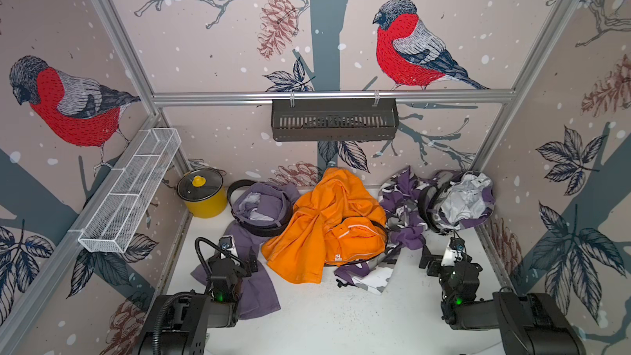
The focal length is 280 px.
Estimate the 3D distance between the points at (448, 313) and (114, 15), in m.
1.17
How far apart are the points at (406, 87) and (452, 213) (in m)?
0.50
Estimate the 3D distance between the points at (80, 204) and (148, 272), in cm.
34.7
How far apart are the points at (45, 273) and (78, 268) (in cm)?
11.4
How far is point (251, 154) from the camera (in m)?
1.14
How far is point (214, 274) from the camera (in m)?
0.70
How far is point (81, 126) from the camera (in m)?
0.70
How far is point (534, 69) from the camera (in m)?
0.86
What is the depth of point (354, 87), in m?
0.96
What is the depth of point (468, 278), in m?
0.70
